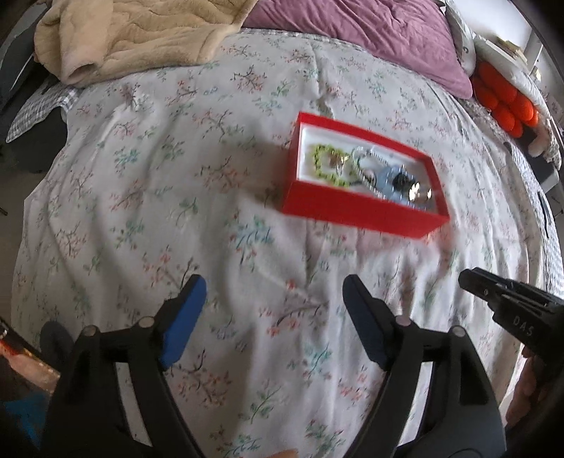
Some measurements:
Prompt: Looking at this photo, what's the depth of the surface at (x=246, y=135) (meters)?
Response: 0.246 m or so.

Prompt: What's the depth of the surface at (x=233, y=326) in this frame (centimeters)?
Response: It's roughly 16.0 cm from the lens.

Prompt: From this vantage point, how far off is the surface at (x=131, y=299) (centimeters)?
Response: The camera is 16.0 cm from the surface at (x=131, y=299).

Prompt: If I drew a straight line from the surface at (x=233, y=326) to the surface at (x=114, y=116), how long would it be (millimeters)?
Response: Looks like 389 mm.

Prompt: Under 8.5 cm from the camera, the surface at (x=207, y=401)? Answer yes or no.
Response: No.

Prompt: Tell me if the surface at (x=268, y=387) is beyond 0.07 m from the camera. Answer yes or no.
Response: Yes.

